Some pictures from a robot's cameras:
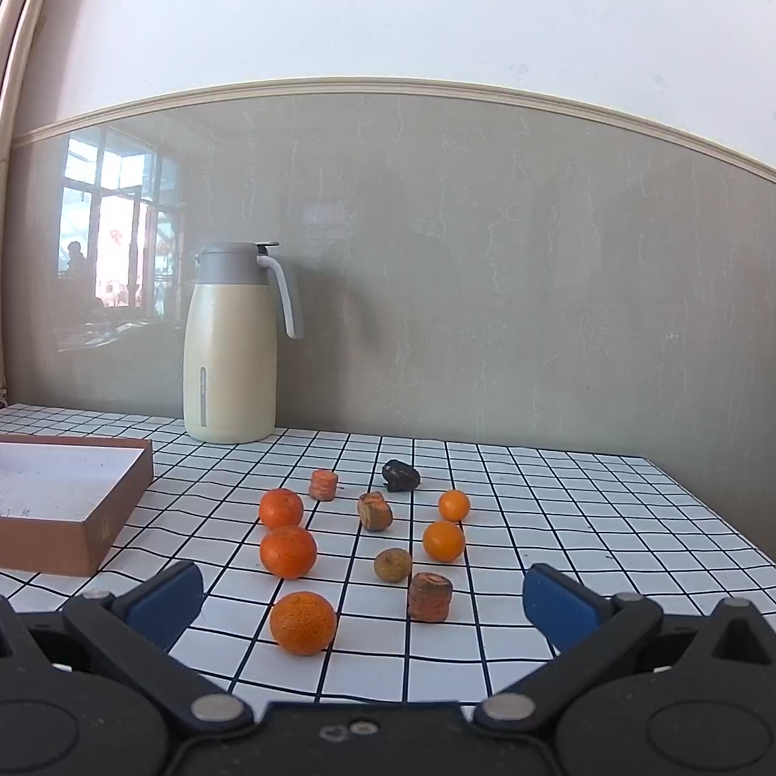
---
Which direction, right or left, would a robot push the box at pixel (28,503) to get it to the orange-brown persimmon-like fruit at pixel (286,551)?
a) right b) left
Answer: a)
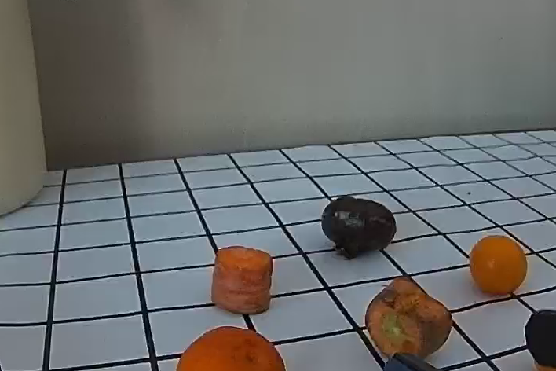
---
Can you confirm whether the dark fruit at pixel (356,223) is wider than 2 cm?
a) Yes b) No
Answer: a)
